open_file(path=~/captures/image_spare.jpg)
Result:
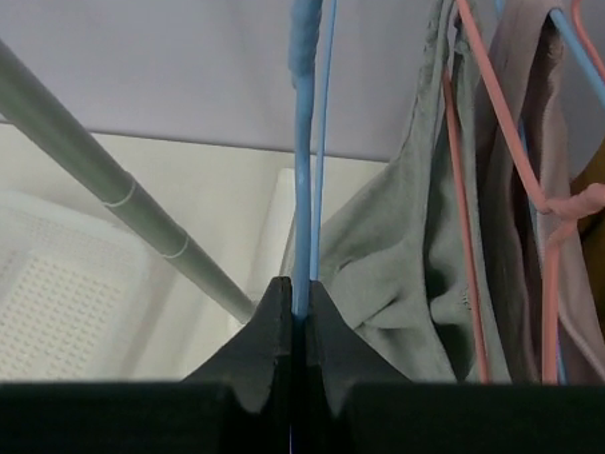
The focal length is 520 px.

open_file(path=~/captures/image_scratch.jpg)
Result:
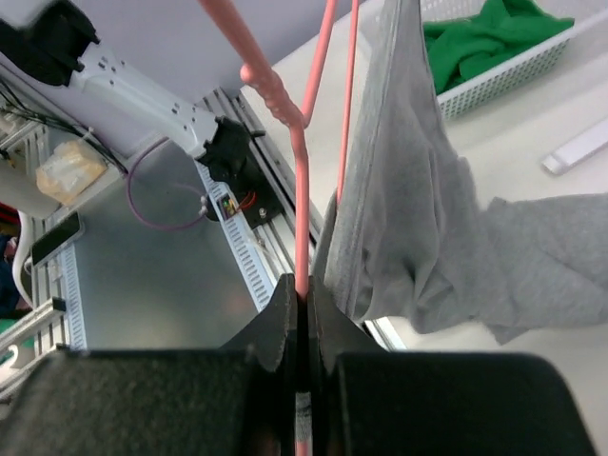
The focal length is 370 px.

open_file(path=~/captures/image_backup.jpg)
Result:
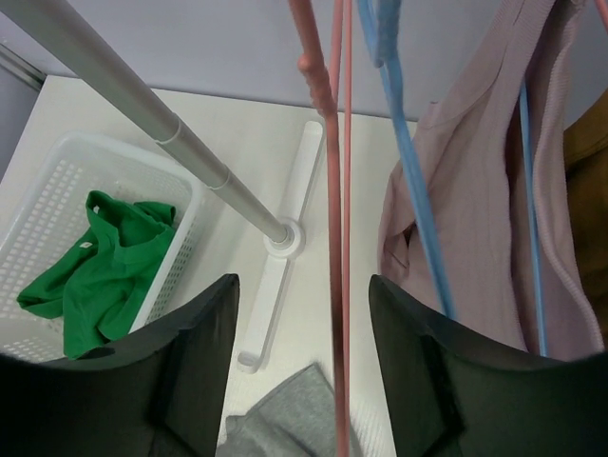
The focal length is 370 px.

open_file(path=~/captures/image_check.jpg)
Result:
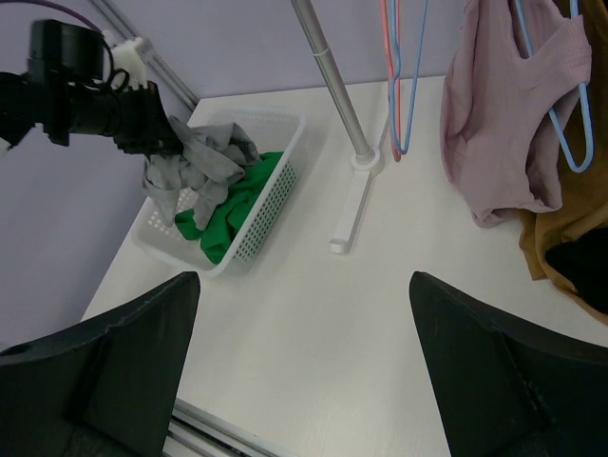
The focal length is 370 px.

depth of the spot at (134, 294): 787 mm
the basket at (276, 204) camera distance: 693 mm
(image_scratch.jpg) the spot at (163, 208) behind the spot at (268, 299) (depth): 183 mm
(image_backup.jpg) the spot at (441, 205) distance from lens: 391 mm
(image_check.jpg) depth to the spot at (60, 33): 406 mm
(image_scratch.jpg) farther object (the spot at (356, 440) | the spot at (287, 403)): The spot at (287, 403)
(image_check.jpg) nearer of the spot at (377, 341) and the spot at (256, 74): The spot at (377, 341)
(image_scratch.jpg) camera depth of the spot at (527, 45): 538 mm
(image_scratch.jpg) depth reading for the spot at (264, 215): 666 mm
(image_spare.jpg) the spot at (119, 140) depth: 719 mm
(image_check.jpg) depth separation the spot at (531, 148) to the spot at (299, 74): 485 mm
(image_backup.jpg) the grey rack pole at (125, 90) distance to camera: 182 mm
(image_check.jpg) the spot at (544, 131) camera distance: 327 mm
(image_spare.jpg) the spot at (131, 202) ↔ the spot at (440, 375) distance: 201 mm
